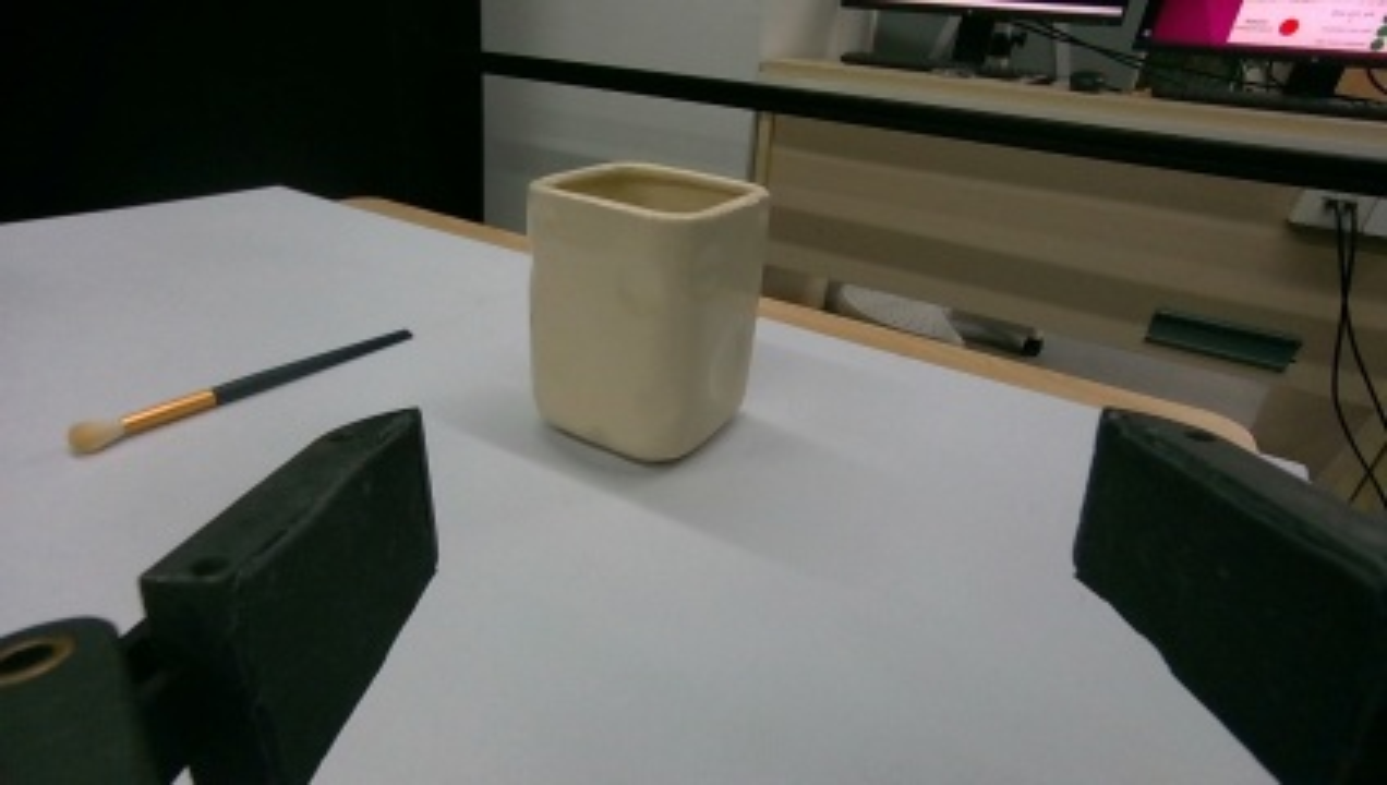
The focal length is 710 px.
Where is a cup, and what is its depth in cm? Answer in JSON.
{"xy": [649, 233], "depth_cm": 24.9}
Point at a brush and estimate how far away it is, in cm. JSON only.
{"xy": [93, 433], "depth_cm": 27.5}
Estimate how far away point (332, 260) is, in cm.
50.3
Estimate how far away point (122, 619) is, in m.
0.205
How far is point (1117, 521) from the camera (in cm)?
8.6
